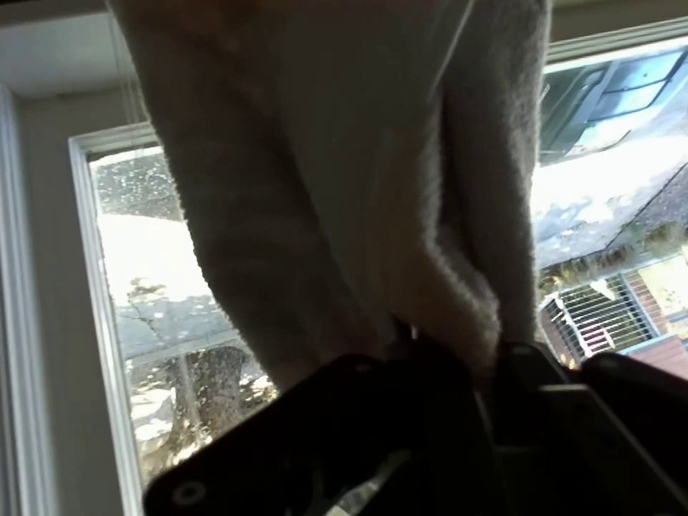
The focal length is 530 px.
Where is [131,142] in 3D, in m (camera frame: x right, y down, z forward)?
(-0.204, -0.111, 0.512)

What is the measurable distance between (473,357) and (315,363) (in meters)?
0.047

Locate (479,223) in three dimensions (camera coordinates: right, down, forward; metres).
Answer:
(0.033, -0.008, 0.125)

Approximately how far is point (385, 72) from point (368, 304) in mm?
54

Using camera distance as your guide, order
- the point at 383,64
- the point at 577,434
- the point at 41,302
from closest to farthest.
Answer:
the point at 577,434, the point at 383,64, the point at 41,302

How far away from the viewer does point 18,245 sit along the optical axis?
43.7 cm

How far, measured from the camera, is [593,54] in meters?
0.646

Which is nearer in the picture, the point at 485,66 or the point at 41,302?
the point at 485,66

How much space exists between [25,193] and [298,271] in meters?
0.415

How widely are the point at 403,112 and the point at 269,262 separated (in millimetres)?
55

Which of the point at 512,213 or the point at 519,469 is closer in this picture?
the point at 519,469

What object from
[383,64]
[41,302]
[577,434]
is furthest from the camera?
[41,302]

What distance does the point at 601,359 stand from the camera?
0.397 feet

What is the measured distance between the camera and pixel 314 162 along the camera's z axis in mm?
130

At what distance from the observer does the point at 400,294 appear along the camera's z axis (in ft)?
0.398

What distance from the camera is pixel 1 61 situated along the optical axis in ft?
1.513

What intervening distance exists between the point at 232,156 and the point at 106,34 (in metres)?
0.413

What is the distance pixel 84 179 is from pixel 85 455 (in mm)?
245

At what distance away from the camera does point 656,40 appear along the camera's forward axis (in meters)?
0.659

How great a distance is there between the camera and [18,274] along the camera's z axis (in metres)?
0.431

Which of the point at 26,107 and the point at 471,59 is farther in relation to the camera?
the point at 26,107

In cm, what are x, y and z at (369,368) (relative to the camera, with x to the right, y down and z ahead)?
(0.6, 2.5, 11.9)

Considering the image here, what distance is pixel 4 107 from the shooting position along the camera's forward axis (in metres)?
0.468
